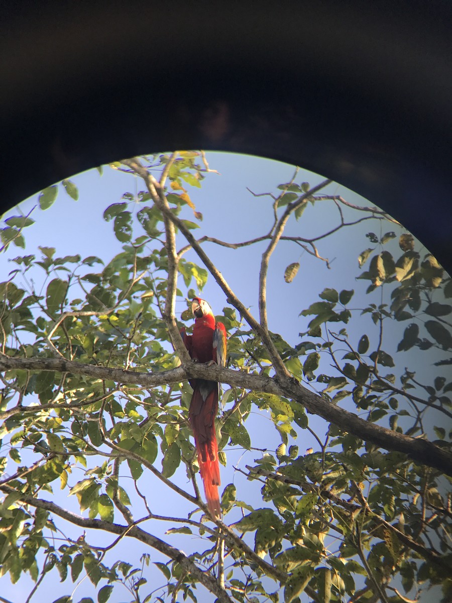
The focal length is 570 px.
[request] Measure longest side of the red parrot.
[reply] 0.9 metres
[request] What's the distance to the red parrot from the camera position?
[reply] 2.3 metres
